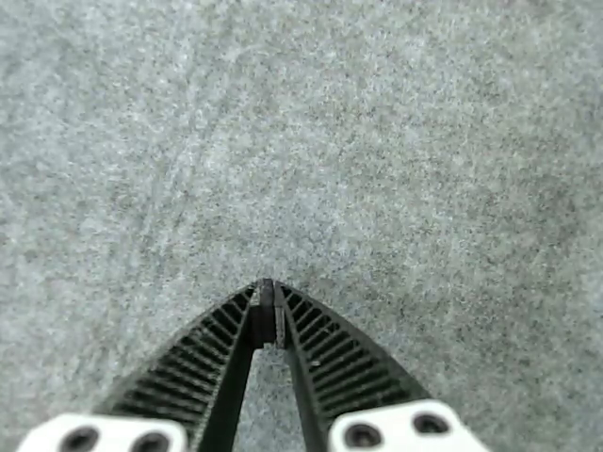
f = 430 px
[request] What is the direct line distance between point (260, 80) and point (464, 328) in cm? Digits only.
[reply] 10
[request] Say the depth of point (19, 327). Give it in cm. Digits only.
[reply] 14
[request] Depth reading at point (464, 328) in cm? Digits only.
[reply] 13
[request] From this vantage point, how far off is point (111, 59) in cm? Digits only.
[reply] 15
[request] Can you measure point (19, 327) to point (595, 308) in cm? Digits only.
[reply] 18
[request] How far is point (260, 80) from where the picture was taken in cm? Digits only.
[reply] 15
